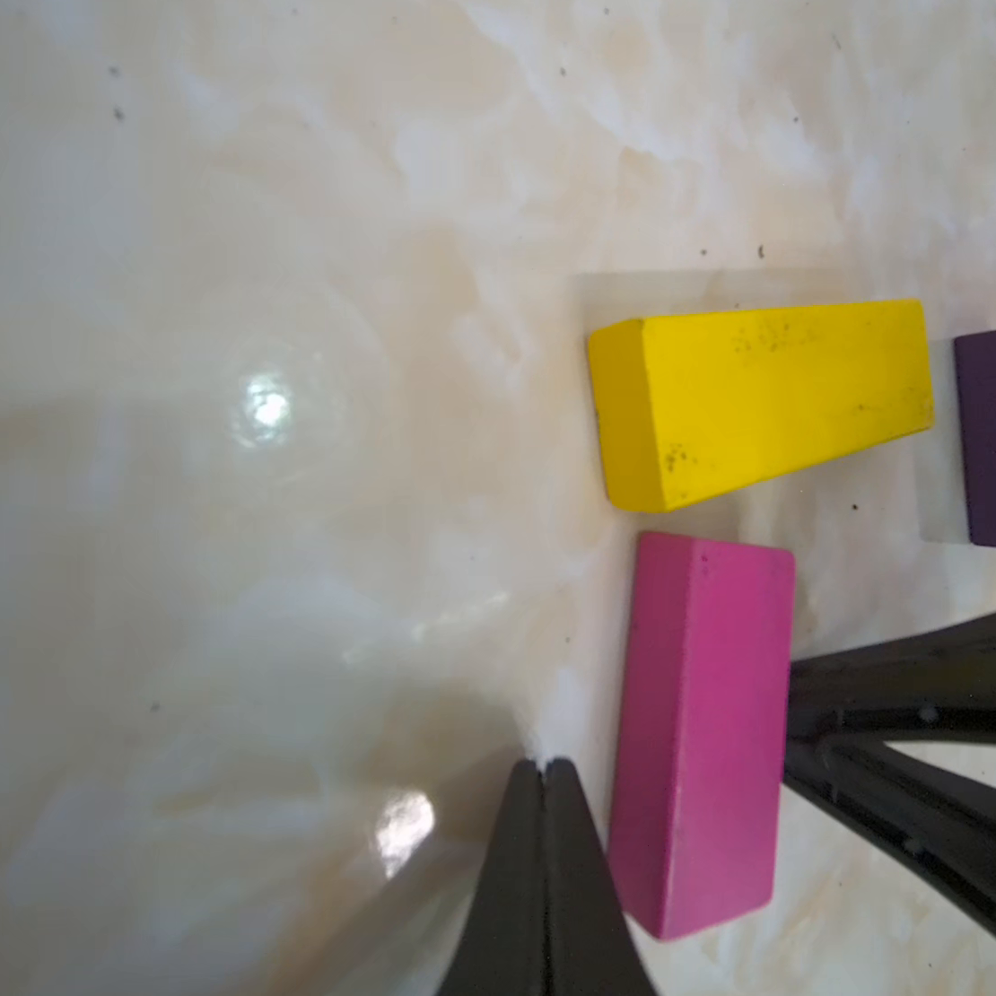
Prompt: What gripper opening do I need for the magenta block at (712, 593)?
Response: Approximately 30 mm.

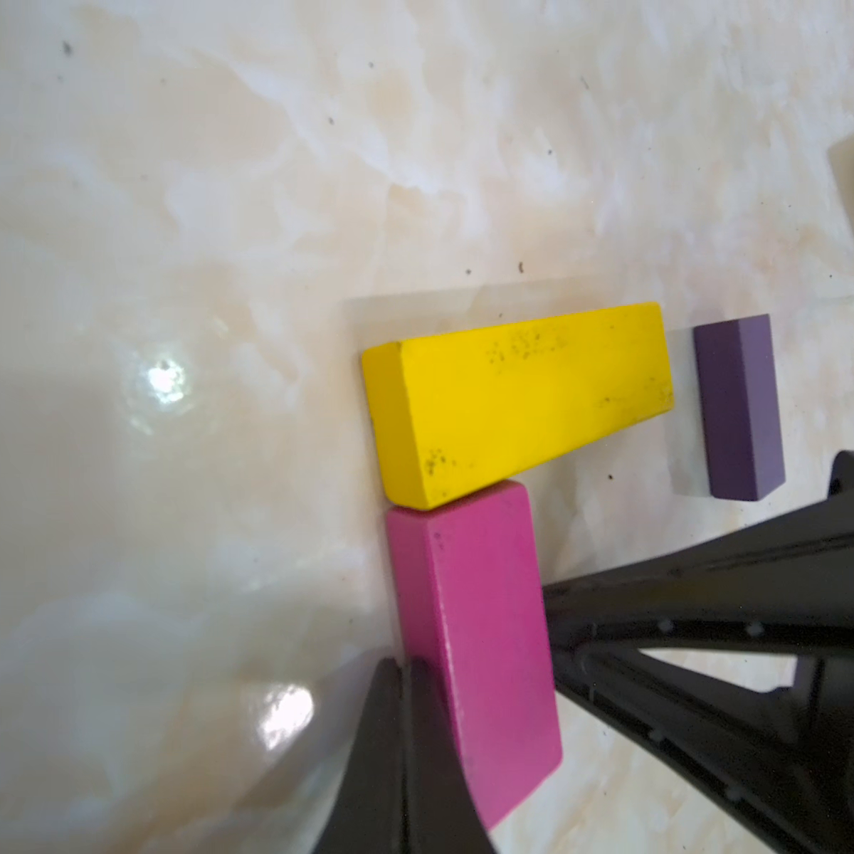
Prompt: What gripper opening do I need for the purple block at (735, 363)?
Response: Approximately 27 mm.

